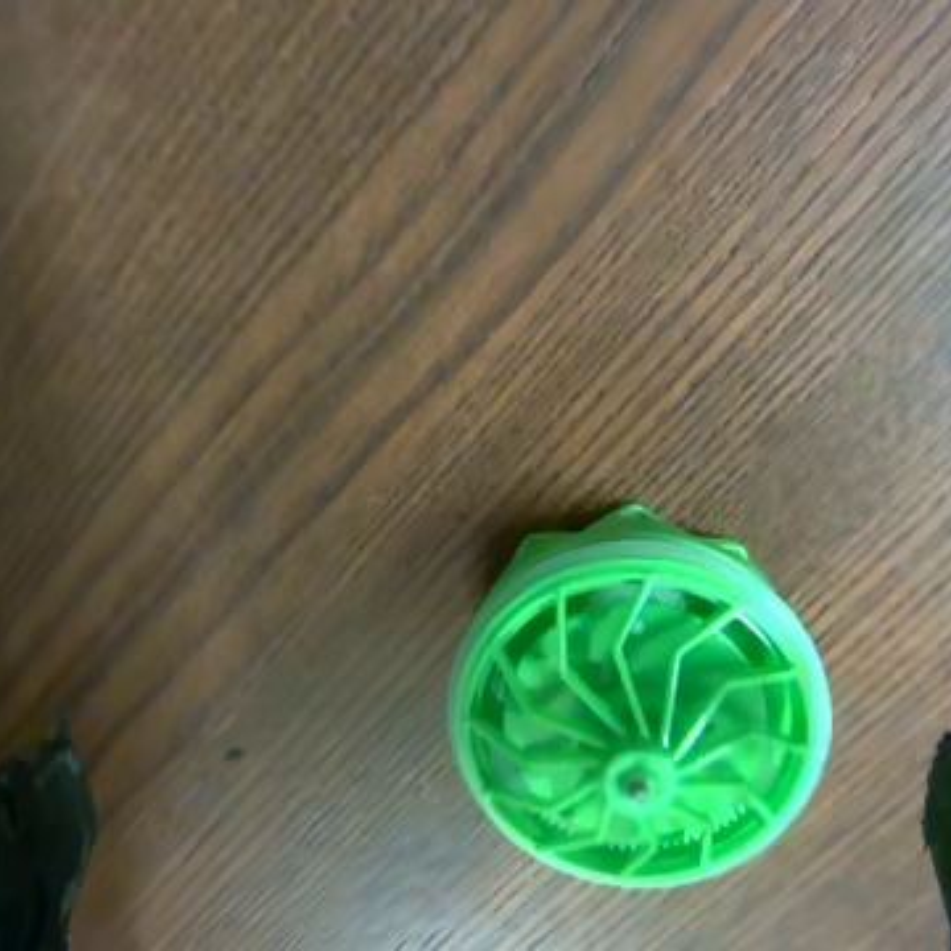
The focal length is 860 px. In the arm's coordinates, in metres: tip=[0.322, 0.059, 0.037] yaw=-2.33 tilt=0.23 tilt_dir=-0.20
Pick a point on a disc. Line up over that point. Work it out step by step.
Disc: at (640, 693)
Where the gripper would land: (505, 693)
Error right in the image ≈ 0.018 m
Error up in the image ≈ 0.002 m
Image right, in the arm's axes = (cos(yaw), sin(yaw)) = (cos(-2.33), sin(-2.33)) = (-0.688, -0.725)
Image up, in the arm's axes = (-sin(yaw), cos(yaw)) = (0.725, -0.688)
Move = error right * image right + error up * image up = 0.018 * (-0.688, -0.725) + 0.002 * (0.725, -0.688) = (-0.011, -0.014) m
Target = tip + move = (0.322, 0.059) + (-0.011, -0.014) = (0.311, 0.045) m
Length of the move = sqrt((-0.011)^2 + (-0.014)^2) = 0.018 m
Lined up to begin with (within 0.02 m)? 0.018 < 0.02, so yes
